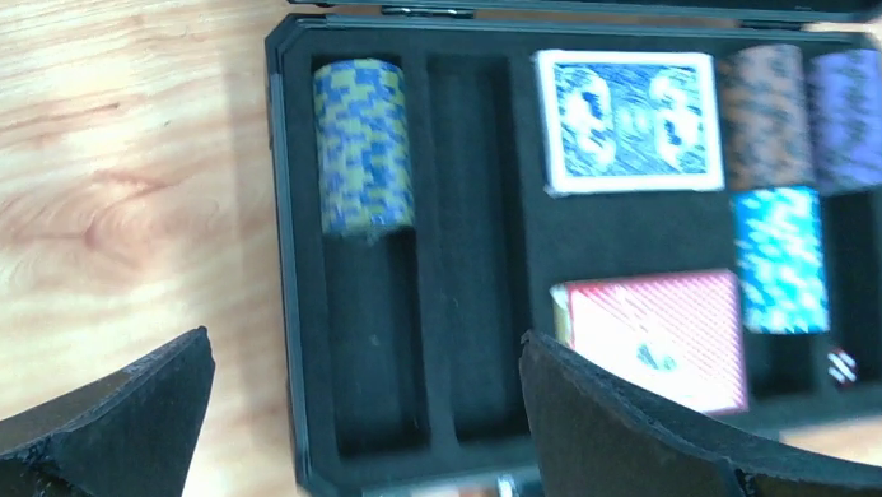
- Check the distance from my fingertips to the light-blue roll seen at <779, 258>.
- ~9.0 inches.
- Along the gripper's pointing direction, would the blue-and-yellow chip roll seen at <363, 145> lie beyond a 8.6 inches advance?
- No.
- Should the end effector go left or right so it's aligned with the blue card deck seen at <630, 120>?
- Right.
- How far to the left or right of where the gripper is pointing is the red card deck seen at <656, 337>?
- Right by 5.2 inches.
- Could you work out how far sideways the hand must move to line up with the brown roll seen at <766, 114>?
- Right by 7.5 inches.
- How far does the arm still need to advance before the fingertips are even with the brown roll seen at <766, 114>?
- ~5.8 inches.
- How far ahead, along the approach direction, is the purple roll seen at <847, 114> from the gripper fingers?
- ~6.2 inches.
